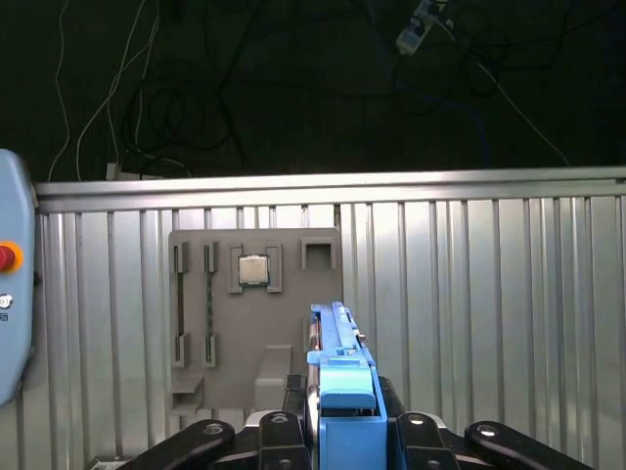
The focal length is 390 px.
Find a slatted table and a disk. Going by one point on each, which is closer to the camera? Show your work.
Slatted table: pixel (489, 295), depth ~ 48.5 cm
Disk: pixel (337, 343), depth ~ 16.6 cm
Depths: 16.6 < 48.5
Closer: disk
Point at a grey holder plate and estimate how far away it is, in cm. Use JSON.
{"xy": [226, 343], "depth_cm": 46.7}
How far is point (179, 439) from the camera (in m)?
0.097
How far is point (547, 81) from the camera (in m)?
1.342
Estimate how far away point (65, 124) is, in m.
1.309
